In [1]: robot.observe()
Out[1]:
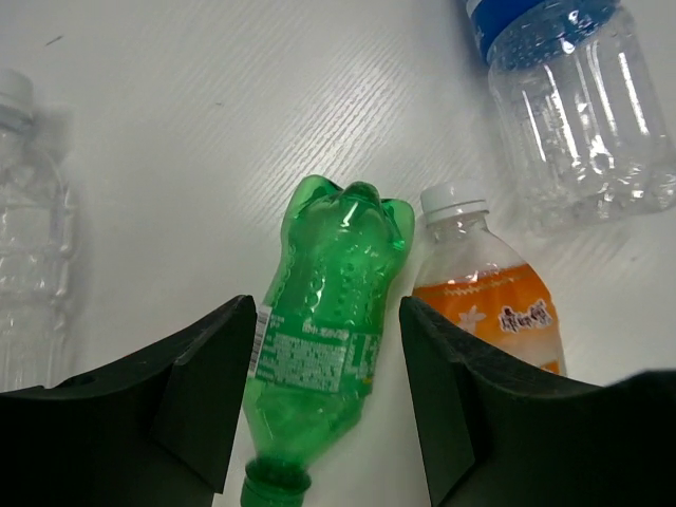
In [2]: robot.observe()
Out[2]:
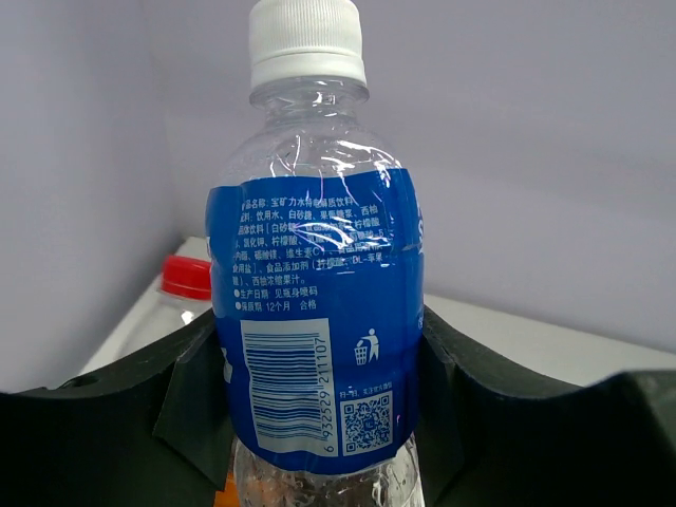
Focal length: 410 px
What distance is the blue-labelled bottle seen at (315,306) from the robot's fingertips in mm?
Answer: 59 millimetres
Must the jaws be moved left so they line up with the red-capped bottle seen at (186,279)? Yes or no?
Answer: yes
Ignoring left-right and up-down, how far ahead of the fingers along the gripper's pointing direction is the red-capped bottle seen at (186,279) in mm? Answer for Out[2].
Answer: 47 millimetres
